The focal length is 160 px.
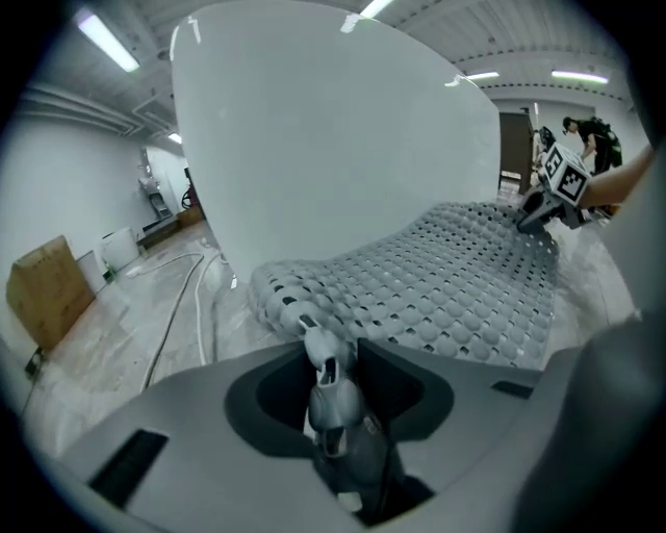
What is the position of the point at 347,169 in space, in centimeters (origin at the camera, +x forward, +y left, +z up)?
(27.2, -2.1, 18.2)

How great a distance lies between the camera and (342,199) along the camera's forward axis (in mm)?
293

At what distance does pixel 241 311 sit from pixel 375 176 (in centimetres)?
36.7

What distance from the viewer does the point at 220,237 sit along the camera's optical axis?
0.844 feet

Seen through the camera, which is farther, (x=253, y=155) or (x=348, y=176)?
(x=348, y=176)

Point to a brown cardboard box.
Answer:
[47, 293]

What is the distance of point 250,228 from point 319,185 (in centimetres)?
14.3

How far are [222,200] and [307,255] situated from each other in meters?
0.182

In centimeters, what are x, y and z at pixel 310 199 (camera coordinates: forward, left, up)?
(26.6, 4.5, 11.7)

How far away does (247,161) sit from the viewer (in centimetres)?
19.9

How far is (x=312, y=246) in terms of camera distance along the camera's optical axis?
303 millimetres

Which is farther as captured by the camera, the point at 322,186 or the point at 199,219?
the point at 199,219

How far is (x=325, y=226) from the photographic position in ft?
0.975

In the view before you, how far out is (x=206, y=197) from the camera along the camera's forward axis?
0.693 feet

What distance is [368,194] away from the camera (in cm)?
31.3

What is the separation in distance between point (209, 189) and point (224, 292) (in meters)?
0.204

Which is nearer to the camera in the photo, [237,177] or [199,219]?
[237,177]

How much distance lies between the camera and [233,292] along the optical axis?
0.287 meters
